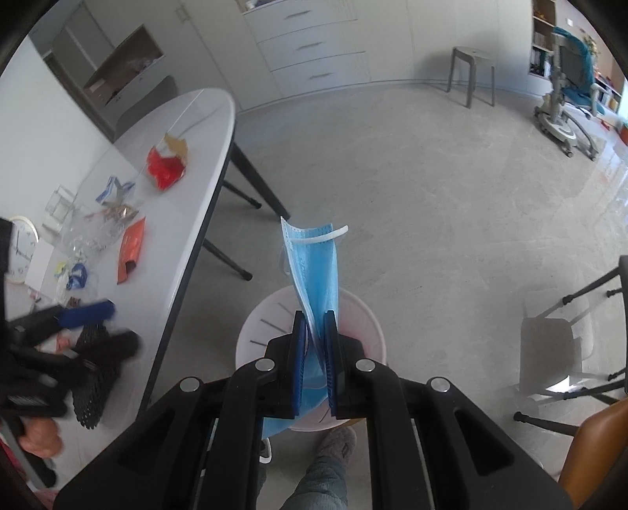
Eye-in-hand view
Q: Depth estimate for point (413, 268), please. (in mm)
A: 892 mm
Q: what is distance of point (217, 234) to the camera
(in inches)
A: 49.8 in
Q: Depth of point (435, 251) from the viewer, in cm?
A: 89.4 cm
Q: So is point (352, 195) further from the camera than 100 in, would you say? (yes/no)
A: no
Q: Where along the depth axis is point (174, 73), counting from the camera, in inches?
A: 55.5 in
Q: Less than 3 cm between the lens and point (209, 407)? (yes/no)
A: no
